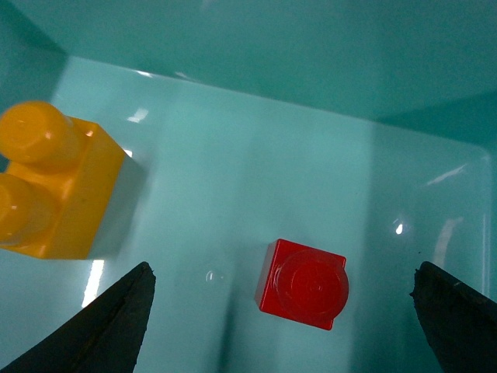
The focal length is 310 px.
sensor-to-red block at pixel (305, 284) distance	4 in
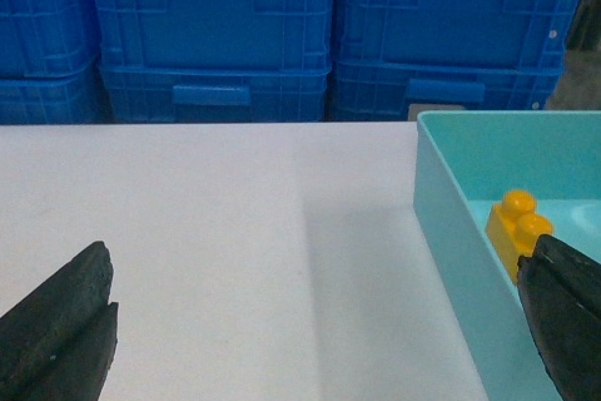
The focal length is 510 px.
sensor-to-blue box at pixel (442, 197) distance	16 in
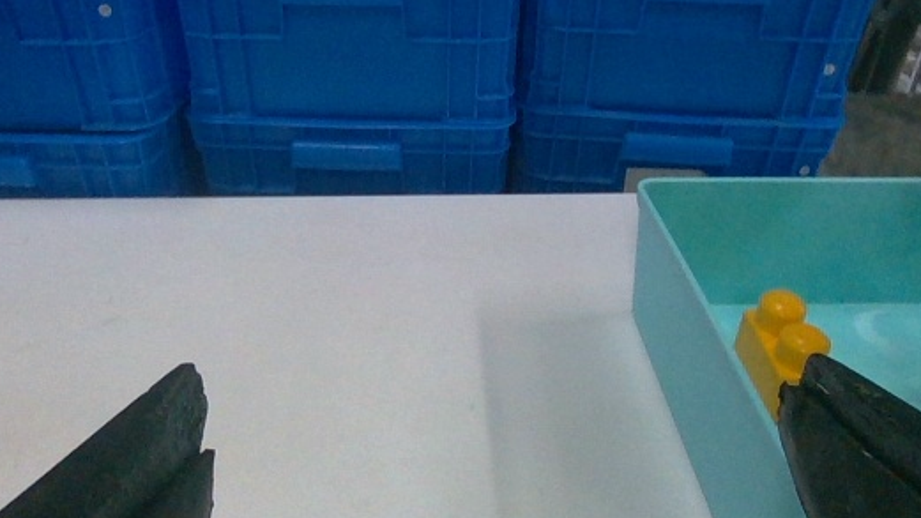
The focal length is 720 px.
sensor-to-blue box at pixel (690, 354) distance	15 in
